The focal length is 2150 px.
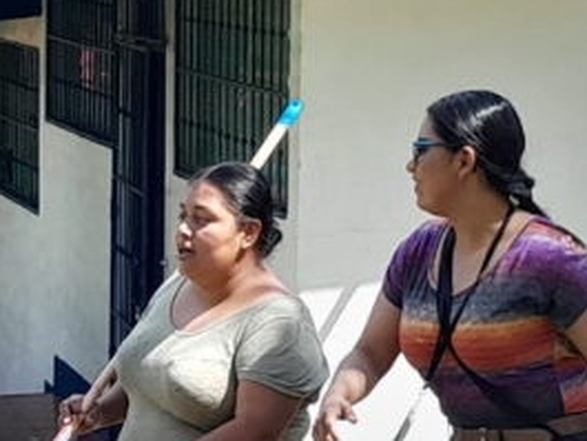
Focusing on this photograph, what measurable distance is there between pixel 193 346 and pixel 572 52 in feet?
13.4

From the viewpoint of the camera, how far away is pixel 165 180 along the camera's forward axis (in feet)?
33.1

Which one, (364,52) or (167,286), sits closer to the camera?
(167,286)

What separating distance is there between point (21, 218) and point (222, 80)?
4330 mm

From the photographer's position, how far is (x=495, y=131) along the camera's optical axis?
14.8ft

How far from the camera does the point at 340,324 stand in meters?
8.01

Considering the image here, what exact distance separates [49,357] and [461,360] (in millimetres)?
8033

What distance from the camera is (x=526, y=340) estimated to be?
14.5 ft

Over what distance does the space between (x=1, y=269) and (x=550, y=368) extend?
31.5ft

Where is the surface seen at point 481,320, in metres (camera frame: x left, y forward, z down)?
(-0.38, 4.41, 0.20)

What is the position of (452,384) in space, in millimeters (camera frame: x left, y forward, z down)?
(-327, 4467, 337)

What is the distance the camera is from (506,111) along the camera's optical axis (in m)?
4.53

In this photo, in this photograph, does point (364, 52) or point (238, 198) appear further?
point (364, 52)

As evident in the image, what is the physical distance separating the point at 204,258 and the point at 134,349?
25 centimetres

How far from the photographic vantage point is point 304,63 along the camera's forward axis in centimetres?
785

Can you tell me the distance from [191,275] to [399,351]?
0.51 meters

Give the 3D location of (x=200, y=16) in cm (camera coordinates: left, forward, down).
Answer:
(41, 947, -89)

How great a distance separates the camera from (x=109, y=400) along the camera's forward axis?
475 centimetres

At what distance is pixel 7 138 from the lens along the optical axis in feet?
45.1

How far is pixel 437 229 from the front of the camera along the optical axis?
15.3 feet
